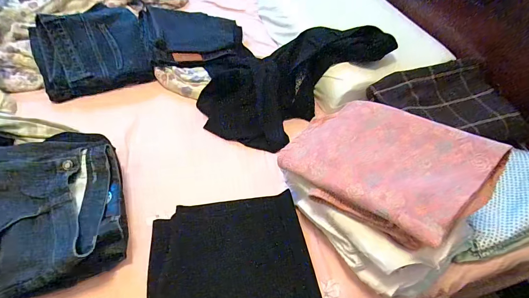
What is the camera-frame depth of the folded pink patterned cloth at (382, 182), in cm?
46.1
